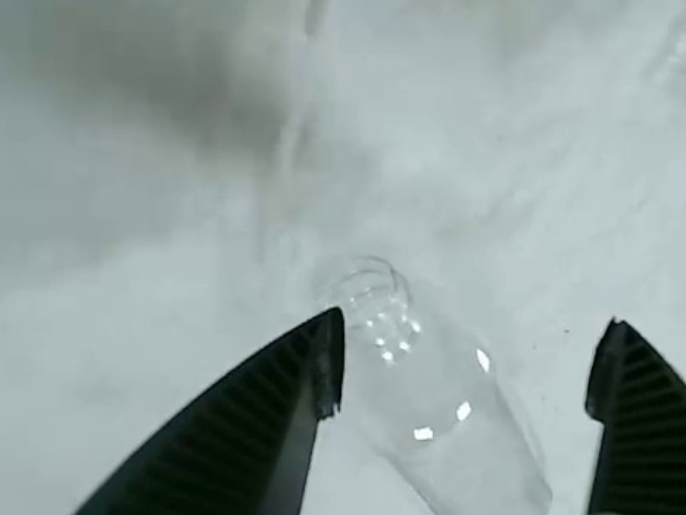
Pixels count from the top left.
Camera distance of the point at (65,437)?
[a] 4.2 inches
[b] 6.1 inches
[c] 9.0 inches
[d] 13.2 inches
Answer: b
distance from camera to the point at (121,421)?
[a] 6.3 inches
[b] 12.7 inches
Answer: a
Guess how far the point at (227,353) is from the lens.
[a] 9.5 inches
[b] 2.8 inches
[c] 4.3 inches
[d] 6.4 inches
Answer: d
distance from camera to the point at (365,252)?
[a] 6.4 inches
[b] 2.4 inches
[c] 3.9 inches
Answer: a
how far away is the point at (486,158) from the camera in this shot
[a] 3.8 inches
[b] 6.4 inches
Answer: b
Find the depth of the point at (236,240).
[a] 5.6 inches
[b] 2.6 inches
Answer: a
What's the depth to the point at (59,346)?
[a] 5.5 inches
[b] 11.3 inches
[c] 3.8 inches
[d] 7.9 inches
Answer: a
